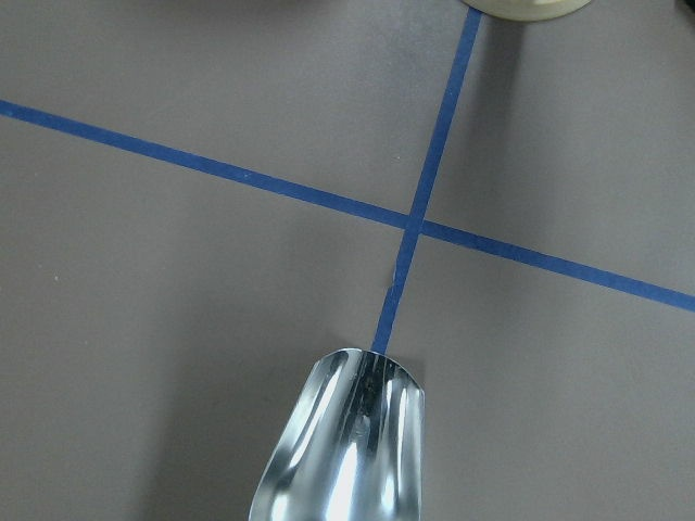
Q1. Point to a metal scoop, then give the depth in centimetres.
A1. (348,455), 30 cm

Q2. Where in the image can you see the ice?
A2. Can't see any ice.

